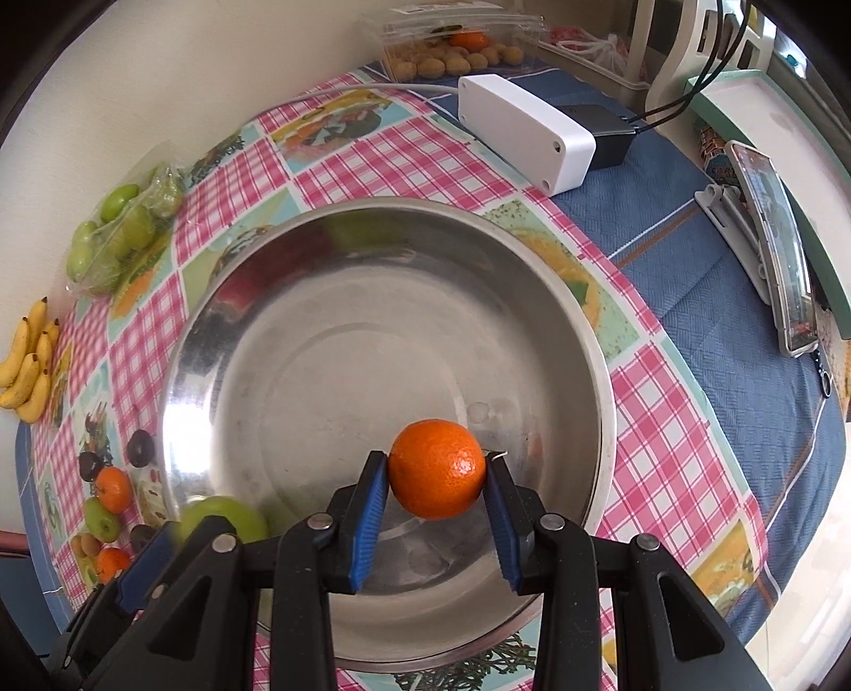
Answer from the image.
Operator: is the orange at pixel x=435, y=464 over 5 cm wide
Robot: no
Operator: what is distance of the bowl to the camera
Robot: around 17.4 cm
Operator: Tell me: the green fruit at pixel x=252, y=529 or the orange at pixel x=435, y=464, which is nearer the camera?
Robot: the orange
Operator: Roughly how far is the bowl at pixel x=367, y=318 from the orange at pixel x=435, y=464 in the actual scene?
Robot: around 9.9 cm
